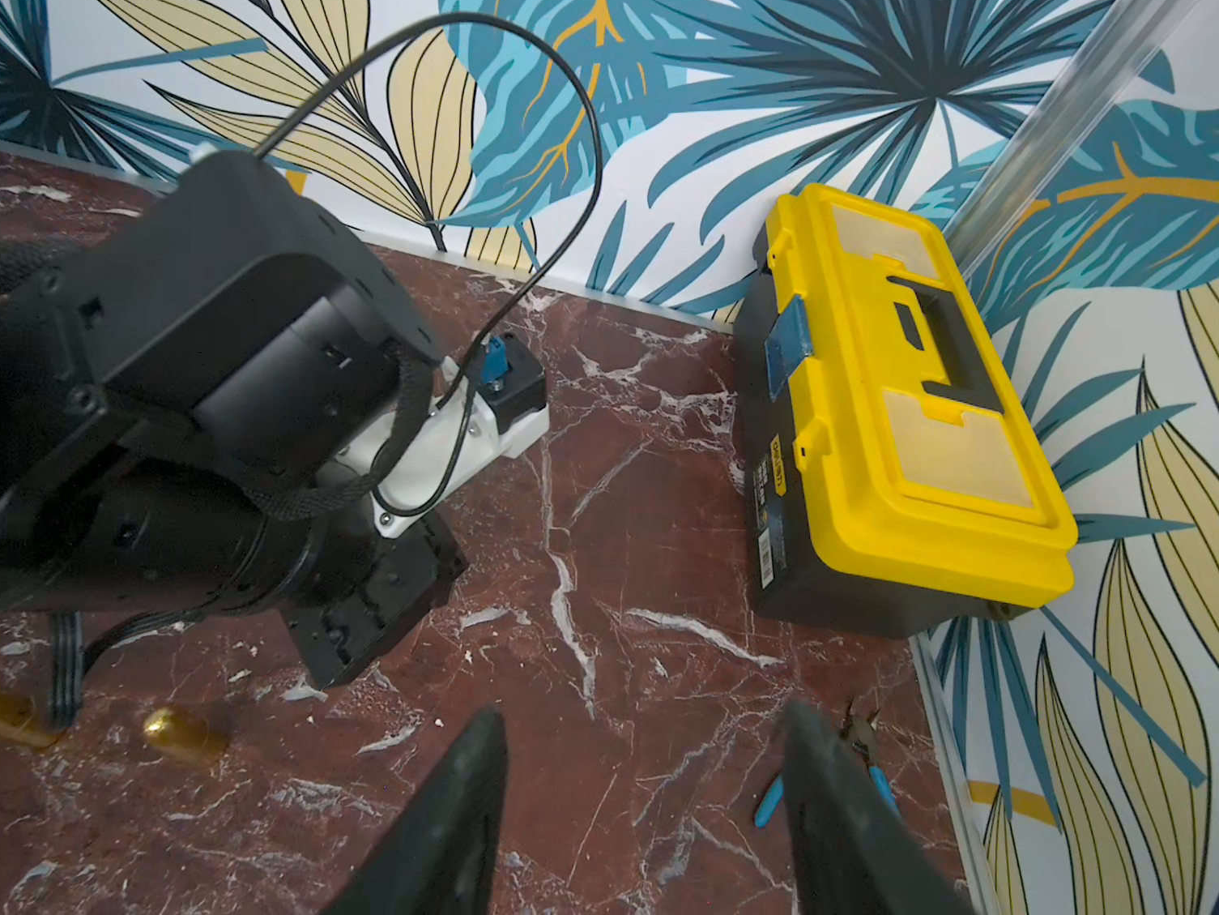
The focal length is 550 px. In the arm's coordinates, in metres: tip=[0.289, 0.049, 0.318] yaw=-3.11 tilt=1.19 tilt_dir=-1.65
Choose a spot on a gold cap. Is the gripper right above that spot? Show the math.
Gold cap: pixel (20, 727)
Where the gripper would land: (506, 869)
Offset right in the picture: about -0.253 m
Offset up in the picture: about 0.044 m
Picture right, in the arm's axes = (cos(yaw), sin(yaw)) = (cos(-3.11), sin(-3.11)) = (-1.000, -0.032)
Picture up, in the arm's axes = (-sin(yaw), cos(yaw)) = (0.032, -1.000)
Move = offset right * picture right + offset up * picture up = -0.253 * (-1.000, -0.032) + 0.044 * (0.032, -1.000) = (0.254, -0.036) m
Target = tip + move = (0.289, 0.049) + (0.254, -0.036) = (0.543, 0.013) m
Length of the move = sqrt(0.254^2 + (-0.036)^2) = 0.257 m
Lined up (within 0.02 m)? 0.257 >= 0.02, so no
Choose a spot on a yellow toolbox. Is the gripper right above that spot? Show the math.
Yellow toolbox: pixel (911, 524)
Where the gripper would land: (506, 869)
Offset right in the picture: about 0.195 m
Offset up in the picture: about 0.145 m
Picture right, in the arm's axes = (cos(yaw), sin(yaw)) = (cos(-3.11), sin(-3.11)) = (-1.000, -0.032)
Picture up, in the arm's axes = (-sin(yaw), cos(yaw)) = (0.032, -1.000)
Move = offset right * picture right + offset up * picture up = 0.195 * (-1.000, -0.032) + 0.145 * (0.032, -1.000) = (-0.190, -0.151) m
Target = tip + move = (0.289, 0.049) + (-0.190, -0.151) = (0.099, -0.102) m
Length of the move = sqrt((-0.190)^2 + (-0.151)^2) = 0.243 m
Lined up (within 0.02 m)? 0.243 >= 0.02, so no
